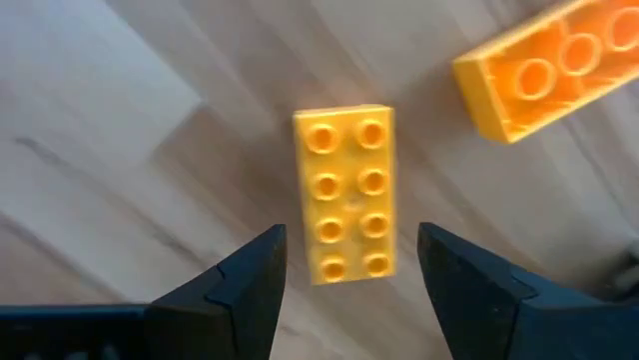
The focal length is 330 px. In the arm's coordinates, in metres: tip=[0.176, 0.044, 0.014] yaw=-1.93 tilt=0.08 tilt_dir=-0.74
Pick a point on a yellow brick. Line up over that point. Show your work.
Yellow brick: at (347, 193)
Where the gripper would land: (356, 233)
Offset right in the picture: about -0.003 m
Offset up in the picture: about 0.014 m
Picture right, in the arm's axes = (cos(yaw), sin(yaw)) = (cos(-1.93), sin(-1.93)) = (-0.352, -0.936)
Picture up, in the arm's axes = (-sin(yaw), cos(yaw)) = (0.936, -0.352)
Move = offset right * picture right + offset up * picture up = -0.003 * (-0.352, -0.936) + 0.014 * (0.936, -0.352) = (0.014, -0.002) m
New position = tip + move = (0.176, 0.044) + (0.014, -0.002) = (0.190, 0.042) m
Length of the move = sqrt(0.014^2 + (-0.002)^2) = 0.014 m
Already lined up (within 0.02 m)? 0.014 < 0.02, so yes
